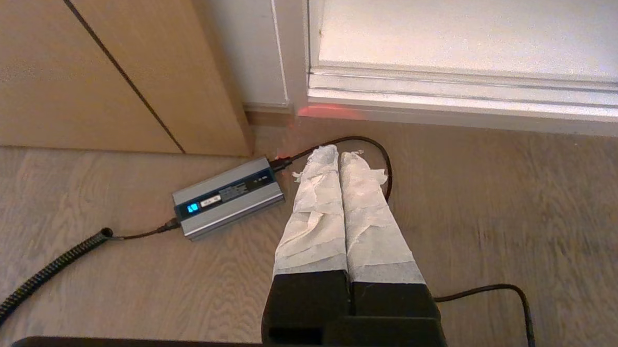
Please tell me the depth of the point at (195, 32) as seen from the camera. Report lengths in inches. It's about 18.6 inches away.
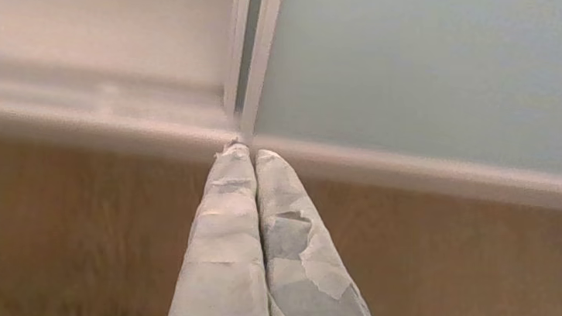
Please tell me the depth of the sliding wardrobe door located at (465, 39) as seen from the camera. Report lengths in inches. It's about 24.3 inches away.
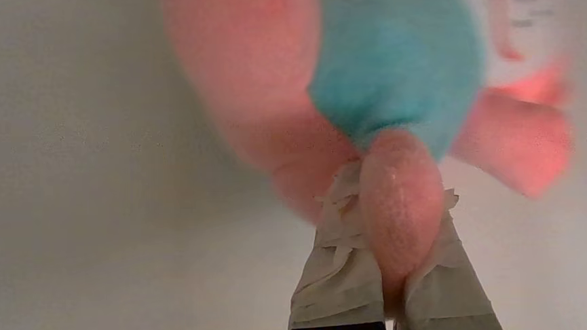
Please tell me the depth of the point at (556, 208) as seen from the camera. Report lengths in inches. It's about 11.0 inches away.
